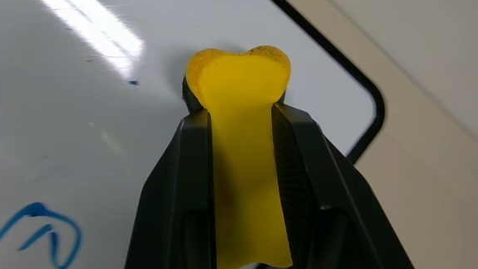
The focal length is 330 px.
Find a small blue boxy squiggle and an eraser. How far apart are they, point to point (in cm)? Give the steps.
Small blue boxy squiggle: at (27, 243), depth ≈ 11.7 cm
Eraser: at (238, 139), depth ≈ 10.0 cm
Difference across the image ≈ 8.5 cm
Depth difference = 11.7 − 10.0 = 1.7 cm
Distance = √(difference across the image² + depth difference²) = √(8.5² + 1.7²) = 8.7 cm
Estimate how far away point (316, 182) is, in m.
0.066
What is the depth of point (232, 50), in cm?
13.3
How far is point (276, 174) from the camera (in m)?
0.097
